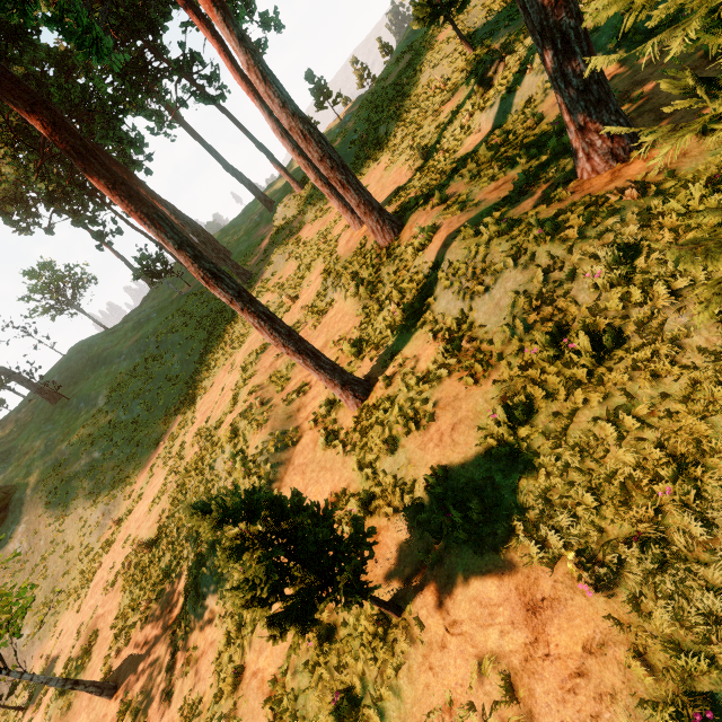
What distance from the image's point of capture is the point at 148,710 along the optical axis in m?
10.2

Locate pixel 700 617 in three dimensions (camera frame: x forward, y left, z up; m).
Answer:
(3.52, -3.31, -2.50)

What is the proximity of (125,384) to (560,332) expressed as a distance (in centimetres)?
3497

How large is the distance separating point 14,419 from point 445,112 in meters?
54.3

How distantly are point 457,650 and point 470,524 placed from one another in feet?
5.08

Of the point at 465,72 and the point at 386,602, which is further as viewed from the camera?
the point at 465,72

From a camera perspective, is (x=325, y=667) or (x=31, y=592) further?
(x=31, y=592)

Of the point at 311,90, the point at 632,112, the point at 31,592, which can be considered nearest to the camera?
the point at 632,112

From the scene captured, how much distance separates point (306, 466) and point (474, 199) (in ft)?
28.9

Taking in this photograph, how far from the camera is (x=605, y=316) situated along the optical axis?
5.38 metres

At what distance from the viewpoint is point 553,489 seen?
16.3 feet

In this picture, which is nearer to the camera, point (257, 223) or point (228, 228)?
point (257, 223)

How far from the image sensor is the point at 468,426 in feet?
20.8

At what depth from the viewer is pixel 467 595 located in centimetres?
497

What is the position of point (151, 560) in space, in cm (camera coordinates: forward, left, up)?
(1539, 892, -849)

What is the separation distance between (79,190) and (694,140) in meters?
44.5

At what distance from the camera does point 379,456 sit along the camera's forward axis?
7.63 metres

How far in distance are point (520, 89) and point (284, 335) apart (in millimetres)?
12141

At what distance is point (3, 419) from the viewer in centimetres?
4347

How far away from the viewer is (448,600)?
5.17 meters

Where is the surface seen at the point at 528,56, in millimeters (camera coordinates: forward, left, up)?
(12602, -5848, 10613)

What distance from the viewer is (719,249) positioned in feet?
10.3

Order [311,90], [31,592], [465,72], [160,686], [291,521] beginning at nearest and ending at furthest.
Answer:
1. [291,521]
2. [160,686]
3. [465,72]
4. [31,592]
5. [311,90]
